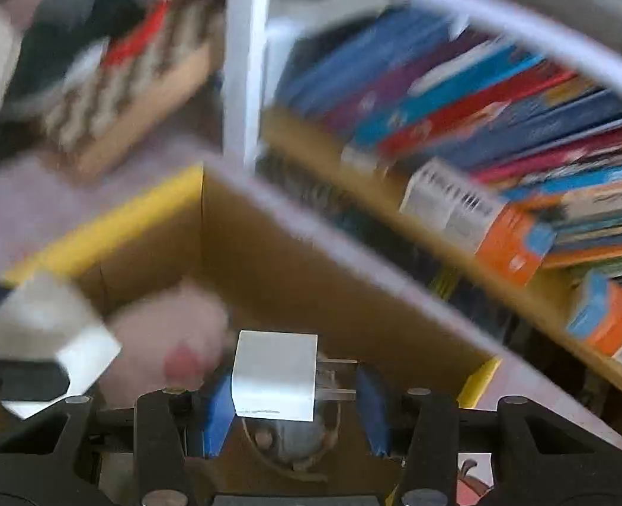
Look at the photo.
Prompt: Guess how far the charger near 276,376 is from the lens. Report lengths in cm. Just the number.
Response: 12.1

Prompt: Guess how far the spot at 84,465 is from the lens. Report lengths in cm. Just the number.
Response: 6.4

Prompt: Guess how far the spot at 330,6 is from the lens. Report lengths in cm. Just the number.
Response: 37.4

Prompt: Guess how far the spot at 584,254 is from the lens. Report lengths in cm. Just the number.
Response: 35.8

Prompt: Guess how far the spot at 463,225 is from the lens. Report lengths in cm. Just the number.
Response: 38.4

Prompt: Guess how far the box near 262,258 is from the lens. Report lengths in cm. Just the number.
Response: 30.4

